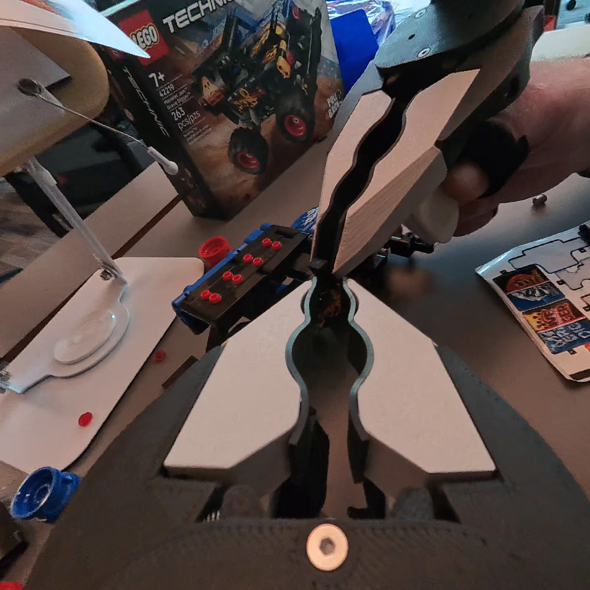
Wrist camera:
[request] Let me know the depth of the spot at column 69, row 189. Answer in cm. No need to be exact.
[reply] about 116 cm
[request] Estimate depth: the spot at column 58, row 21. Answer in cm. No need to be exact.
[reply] about 23 cm
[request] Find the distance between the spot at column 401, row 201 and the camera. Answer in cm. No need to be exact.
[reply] about 13 cm
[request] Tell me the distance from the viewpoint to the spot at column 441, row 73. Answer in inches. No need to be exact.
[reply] about 6 in
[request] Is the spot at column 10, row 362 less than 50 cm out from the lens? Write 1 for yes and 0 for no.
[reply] 1
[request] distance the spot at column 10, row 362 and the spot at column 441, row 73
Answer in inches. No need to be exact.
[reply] about 18 in
